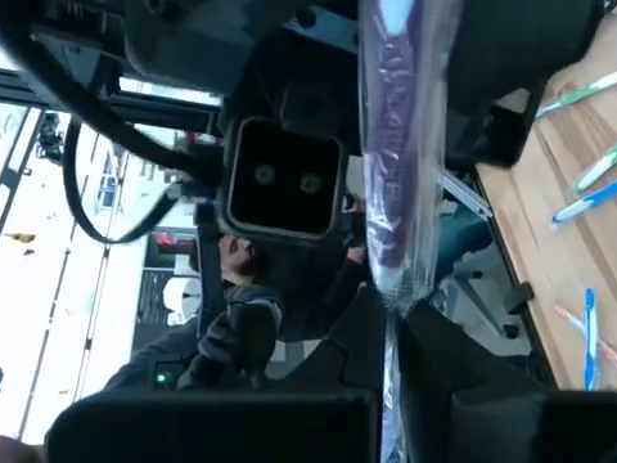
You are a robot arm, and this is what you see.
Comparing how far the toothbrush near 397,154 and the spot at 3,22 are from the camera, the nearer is the toothbrush near 397,154.
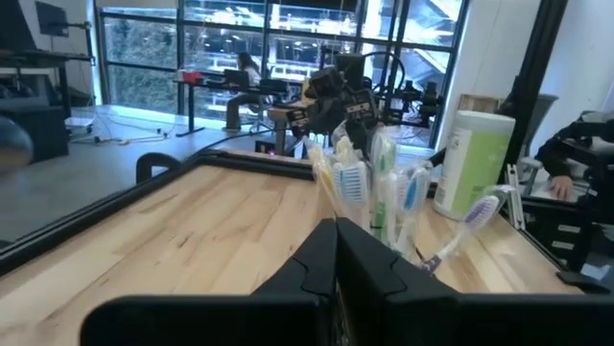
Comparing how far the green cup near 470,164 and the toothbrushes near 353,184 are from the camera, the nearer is the toothbrushes.
